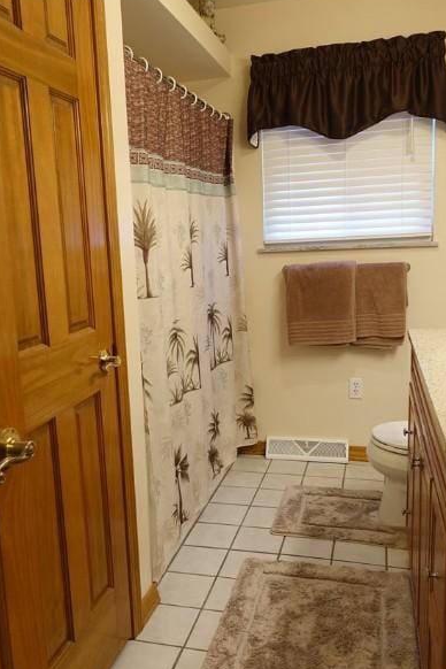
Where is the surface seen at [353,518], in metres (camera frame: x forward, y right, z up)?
(2.61, 0.57, -0.81)

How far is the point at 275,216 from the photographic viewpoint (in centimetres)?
327

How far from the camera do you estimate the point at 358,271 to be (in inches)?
122

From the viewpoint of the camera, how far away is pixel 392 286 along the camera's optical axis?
3056mm

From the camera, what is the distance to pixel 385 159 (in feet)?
10.1

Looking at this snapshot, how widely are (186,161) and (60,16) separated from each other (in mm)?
1110

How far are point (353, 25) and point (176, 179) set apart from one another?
1.40 metres

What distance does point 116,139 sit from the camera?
5.74 ft

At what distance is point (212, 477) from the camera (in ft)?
9.49

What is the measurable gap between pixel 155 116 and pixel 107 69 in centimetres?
50

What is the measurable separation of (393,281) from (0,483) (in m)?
2.47

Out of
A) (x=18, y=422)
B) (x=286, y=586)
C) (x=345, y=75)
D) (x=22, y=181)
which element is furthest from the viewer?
(x=345, y=75)

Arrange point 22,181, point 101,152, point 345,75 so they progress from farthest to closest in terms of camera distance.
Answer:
1. point 345,75
2. point 101,152
3. point 22,181

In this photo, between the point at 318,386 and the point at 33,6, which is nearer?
the point at 33,6

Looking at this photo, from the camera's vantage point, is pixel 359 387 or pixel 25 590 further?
pixel 359 387

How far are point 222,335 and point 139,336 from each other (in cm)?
107

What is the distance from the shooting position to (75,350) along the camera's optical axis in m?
1.50

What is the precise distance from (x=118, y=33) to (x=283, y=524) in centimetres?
200

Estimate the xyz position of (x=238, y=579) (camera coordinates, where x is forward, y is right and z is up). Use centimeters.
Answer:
(217, 6, -90)

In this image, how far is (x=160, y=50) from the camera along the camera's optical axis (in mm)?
2701

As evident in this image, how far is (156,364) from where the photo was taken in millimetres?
2111

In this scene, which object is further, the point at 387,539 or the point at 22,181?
the point at 387,539

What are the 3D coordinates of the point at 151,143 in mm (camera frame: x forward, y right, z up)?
(2109, -259, 690)
